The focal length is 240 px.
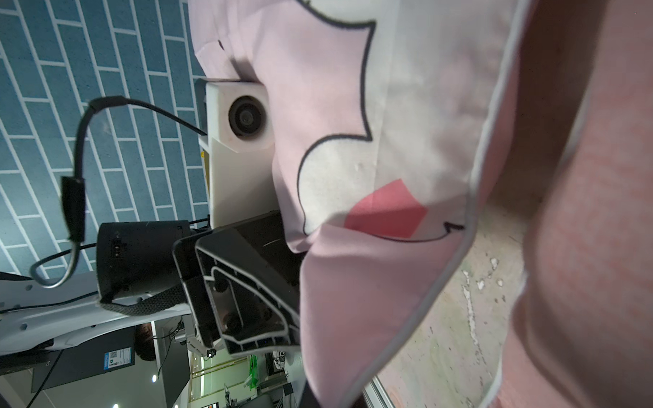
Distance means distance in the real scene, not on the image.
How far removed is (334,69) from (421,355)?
19.9 cm

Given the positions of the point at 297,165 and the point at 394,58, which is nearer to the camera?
the point at 394,58

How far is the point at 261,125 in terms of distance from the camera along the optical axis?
0.389ft

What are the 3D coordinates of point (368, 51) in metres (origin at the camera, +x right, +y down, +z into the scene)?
(0.011, -0.036, 0.063)

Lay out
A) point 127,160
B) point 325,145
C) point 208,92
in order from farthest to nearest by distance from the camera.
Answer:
point 127,160 → point 208,92 → point 325,145

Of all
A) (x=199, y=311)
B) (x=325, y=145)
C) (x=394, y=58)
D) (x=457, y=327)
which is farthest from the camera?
(x=457, y=327)

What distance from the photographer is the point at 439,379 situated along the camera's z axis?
0.17 m

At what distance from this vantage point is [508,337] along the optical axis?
0.12m

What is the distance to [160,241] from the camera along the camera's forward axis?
0.18m

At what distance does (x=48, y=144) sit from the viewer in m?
0.48

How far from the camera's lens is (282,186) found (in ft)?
0.38

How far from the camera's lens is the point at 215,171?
12.1 centimetres

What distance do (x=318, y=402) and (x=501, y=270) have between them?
0.11 m

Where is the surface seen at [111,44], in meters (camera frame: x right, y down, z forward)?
(-0.412, -0.284, 0.466)

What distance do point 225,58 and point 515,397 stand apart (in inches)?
8.04

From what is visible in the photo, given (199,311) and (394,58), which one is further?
(199,311)

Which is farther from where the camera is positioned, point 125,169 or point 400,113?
point 125,169

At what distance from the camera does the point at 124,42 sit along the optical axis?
1.550 ft

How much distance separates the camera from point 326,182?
90mm

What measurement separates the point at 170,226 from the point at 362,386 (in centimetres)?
17.8

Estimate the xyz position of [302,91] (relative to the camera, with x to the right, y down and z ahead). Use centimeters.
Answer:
(-0.8, -3.4, 7.9)

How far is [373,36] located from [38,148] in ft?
2.35

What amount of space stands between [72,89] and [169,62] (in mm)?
181
